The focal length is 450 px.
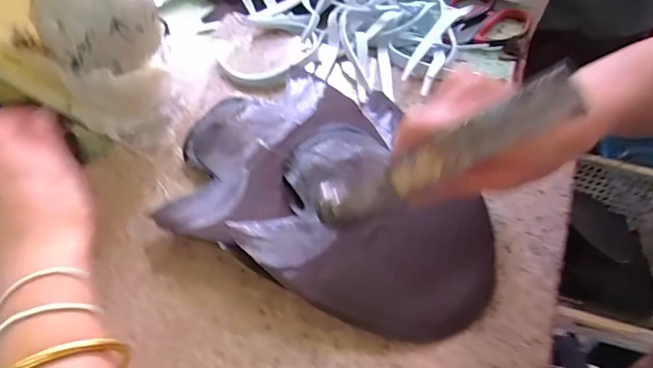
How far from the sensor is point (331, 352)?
0.301 meters

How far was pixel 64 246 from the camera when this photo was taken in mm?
221

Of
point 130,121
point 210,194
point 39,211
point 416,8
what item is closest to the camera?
point 39,211

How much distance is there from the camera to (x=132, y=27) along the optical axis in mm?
339

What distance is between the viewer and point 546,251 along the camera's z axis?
0.353m

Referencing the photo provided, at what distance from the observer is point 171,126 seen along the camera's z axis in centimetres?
39.9

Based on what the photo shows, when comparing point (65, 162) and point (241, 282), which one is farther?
point (241, 282)

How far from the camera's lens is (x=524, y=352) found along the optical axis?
30.6cm

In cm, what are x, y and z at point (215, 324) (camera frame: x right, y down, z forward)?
(-7.6, 9.7, 31.1)

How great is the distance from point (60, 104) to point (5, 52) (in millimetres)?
55

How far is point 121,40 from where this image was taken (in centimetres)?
33.8

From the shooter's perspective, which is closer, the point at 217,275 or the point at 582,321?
the point at 217,275

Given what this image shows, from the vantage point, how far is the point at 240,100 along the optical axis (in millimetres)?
411

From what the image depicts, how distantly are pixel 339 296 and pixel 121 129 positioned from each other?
0.232 m

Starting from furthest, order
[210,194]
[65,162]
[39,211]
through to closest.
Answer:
[210,194], [65,162], [39,211]

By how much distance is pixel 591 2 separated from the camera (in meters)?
0.905

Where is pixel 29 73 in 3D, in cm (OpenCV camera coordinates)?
(-24.4, -9.1, 37.2)

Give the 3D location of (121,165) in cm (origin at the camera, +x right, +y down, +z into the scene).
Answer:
(-17.5, -1.6, 38.6)

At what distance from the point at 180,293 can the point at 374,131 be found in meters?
0.204

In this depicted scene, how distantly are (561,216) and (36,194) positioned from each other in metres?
0.369

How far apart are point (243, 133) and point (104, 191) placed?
123 millimetres

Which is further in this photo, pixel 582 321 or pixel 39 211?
pixel 582 321

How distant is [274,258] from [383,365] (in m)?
0.101
